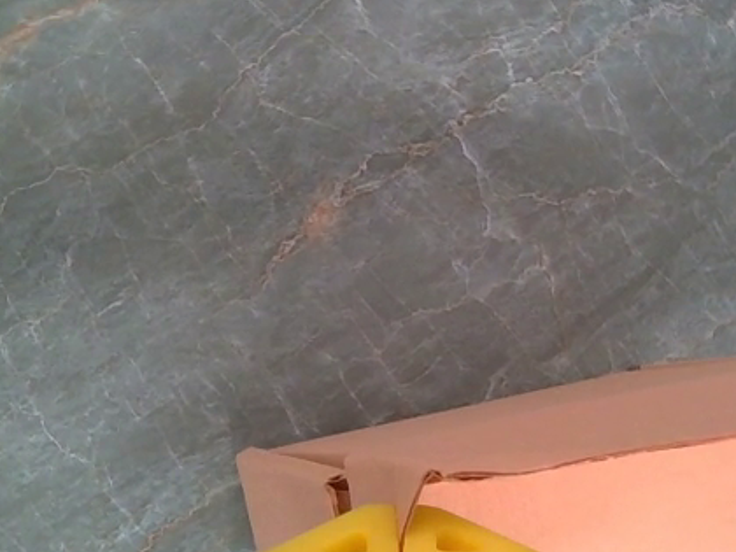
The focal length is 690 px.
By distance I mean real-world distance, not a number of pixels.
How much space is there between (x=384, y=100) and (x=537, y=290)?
89 mm

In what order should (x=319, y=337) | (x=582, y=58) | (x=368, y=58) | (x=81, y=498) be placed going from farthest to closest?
(x=582, y=58) > (x=368, y=58) > (x=319, y=337) > (x=81, y=498)

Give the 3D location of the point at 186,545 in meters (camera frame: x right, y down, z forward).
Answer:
(-0.055, 0.082, 0.210)

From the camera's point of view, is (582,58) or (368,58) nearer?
(368,58)

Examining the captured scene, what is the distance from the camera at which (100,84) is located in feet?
0.748

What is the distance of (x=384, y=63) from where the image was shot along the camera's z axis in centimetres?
25.4

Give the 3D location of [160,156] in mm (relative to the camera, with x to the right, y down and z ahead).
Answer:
(-68, -39, 229)

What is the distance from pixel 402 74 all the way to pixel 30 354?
157 millimetres

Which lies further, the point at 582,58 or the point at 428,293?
the point at 582,58

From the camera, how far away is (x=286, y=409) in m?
0.225

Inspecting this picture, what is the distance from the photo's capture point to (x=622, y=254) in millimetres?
265

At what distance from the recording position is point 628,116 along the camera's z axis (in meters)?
0.277

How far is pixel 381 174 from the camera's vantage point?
0.247 meters

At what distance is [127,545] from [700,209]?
24.6cm

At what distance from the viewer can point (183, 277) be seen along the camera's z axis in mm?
224

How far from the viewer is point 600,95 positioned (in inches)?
10.84

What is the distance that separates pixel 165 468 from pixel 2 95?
0.419 feet

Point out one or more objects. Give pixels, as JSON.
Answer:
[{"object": "paper box", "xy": [680, 465]}]
